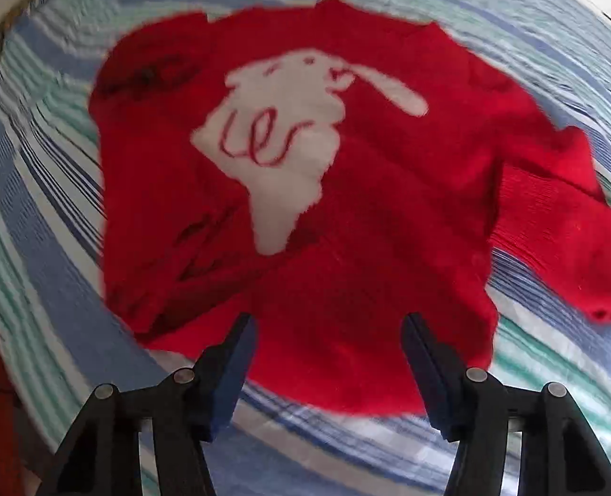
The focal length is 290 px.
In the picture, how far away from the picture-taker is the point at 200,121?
209 mm

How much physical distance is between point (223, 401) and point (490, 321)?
14.7 cm

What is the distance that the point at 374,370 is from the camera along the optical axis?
0.440 ft

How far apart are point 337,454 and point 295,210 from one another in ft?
0.472

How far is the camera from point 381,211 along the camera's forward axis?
17.0cm

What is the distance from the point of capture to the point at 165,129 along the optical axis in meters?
0.205

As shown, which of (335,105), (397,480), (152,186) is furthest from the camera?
(335,105)

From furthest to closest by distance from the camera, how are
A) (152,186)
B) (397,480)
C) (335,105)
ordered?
(335,105), (152,186), (397,480)

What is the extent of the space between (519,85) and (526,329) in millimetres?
246

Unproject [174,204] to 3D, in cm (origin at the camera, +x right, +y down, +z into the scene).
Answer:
(-8.1, -2.6, 16.4)

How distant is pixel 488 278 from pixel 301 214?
4.85 inches

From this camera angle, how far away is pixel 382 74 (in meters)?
0.213

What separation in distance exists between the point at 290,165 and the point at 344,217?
0.169 feet

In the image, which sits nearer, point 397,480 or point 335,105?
point 397,480

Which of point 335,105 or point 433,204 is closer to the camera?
point 433,204

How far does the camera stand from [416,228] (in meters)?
0.165

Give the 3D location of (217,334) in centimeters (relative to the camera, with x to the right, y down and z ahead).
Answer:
(-4.6, 4.4, 14.2)

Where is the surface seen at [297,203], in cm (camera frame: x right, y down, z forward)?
(-0.5, -2.7, 17.7)

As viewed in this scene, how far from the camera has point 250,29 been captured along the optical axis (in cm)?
25.9

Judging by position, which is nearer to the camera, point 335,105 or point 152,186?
point 152,186

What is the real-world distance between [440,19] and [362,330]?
14.93 inches

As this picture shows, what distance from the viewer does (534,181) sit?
0.541 ft

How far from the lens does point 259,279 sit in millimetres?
154
